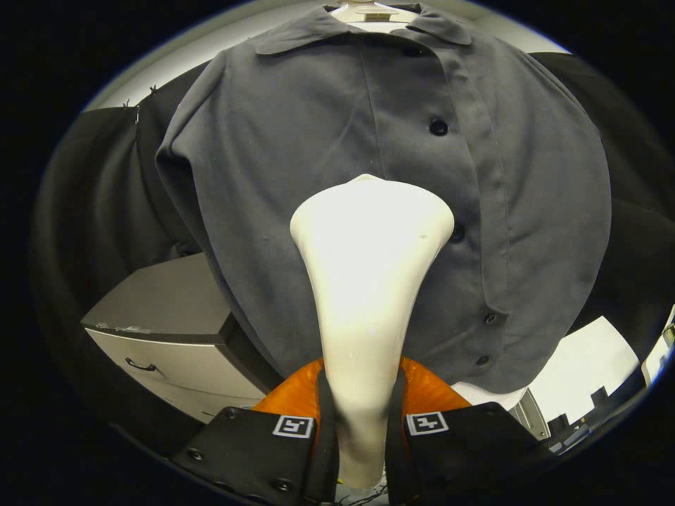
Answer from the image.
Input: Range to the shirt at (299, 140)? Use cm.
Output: 15.8 cm.
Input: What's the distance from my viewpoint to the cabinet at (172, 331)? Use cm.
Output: 21.3 cm.
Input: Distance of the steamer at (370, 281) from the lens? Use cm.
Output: 10.3 cm.
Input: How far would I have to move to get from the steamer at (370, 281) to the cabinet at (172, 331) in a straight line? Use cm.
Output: 26.4 cm.
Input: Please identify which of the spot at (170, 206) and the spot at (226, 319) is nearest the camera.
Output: The spot at (226, 319).
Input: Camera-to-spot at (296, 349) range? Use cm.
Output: 20.1 cm.
